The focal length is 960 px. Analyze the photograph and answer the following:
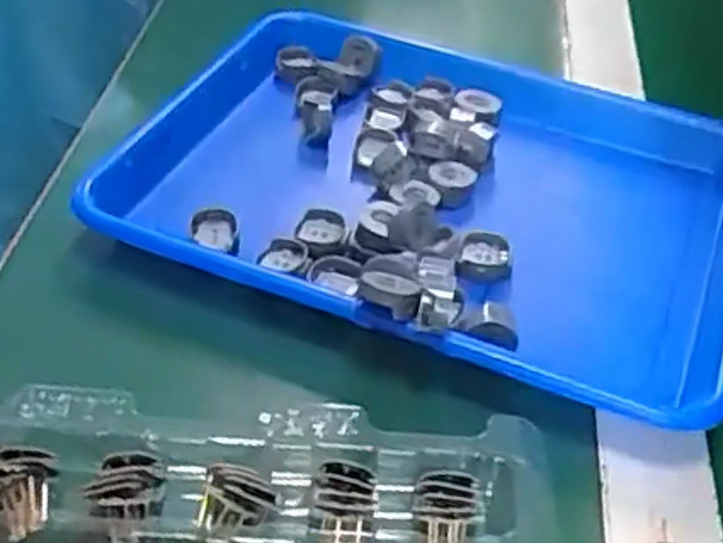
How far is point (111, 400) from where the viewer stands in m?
0.382

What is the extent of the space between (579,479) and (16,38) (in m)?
0.821

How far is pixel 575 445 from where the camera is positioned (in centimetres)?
42.0

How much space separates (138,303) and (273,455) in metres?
0.138

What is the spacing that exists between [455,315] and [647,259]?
121 mm

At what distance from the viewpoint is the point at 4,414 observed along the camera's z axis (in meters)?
0.380

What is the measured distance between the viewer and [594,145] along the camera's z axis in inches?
23.55

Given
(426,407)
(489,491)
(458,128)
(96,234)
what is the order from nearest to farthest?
(489,491) → (426,407) → (96,234) → (458,128)

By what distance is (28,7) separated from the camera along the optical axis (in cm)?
95.9

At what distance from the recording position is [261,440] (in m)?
0.377

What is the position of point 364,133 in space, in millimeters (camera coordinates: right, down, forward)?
(2, -80, 559)

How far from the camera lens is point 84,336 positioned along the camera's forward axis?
459 mm

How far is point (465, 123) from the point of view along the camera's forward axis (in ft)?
1.860

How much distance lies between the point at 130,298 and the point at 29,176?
0.716 meters

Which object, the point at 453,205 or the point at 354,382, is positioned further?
the point at 453,205

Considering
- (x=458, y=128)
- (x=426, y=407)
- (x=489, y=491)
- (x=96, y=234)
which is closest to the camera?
(x=489, y=491)

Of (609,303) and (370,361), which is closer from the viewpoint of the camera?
(370,361)

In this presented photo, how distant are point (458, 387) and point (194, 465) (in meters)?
0.134

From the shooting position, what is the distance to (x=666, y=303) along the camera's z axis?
492 mm

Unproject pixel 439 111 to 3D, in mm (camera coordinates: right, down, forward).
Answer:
(49, -100, 598)

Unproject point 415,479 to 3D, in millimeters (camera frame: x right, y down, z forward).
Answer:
(22, 82, 378)

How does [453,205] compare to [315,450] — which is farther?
[453,205]

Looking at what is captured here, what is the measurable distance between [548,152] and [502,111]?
0.039 metres
